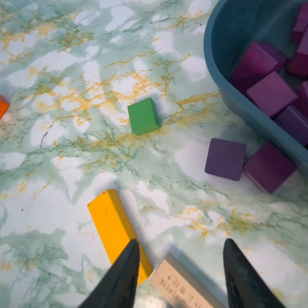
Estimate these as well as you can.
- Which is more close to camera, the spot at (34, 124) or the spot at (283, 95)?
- The spot at (283, 95)
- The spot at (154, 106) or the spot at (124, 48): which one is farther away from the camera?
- The spot at (124, 48)
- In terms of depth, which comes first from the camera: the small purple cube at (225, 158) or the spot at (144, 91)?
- The small purple cube at (225, 158)
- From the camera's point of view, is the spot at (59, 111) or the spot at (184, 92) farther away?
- The spot at (59, 111)
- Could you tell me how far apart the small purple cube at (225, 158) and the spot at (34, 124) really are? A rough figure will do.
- 267 millimetres
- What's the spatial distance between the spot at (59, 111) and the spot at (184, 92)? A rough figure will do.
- 176 millimetres
